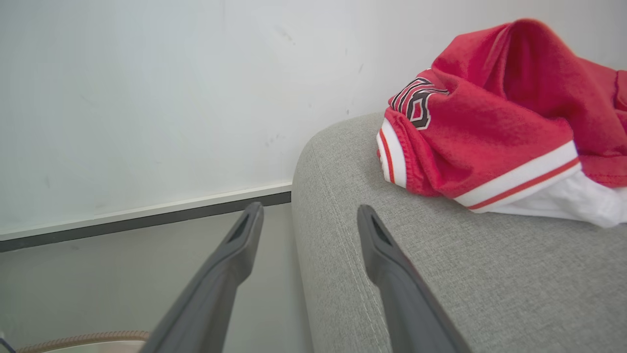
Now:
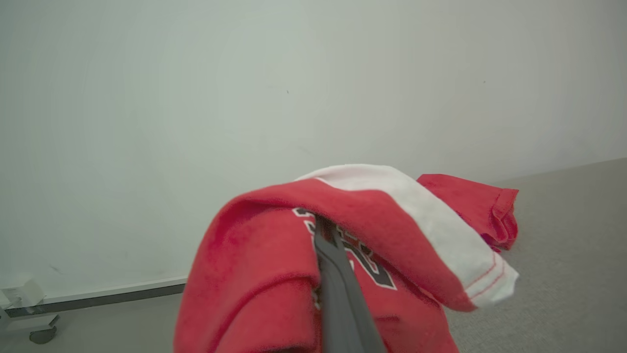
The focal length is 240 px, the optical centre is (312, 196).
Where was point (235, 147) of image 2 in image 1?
[174, 16]
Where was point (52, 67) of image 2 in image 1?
out of view
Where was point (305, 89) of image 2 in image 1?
out of view
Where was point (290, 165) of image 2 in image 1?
[259, 55]
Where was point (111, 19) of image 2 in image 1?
out of view
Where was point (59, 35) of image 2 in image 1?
out of view
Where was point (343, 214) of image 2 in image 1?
moved
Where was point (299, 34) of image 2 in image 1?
out of view
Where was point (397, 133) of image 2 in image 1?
[411, 19]
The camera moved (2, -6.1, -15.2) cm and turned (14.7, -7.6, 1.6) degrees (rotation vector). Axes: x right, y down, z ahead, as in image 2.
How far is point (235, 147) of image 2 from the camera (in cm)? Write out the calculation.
Same point in image 1: (174, 16)
Lens distortion: too large to triangulate
Depth by eye ≈ 66.0 cm
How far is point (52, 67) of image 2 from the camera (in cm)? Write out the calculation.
Same point in image 1: out of view, so can't triangulate
Depth by eye ≈ 54.7 cm
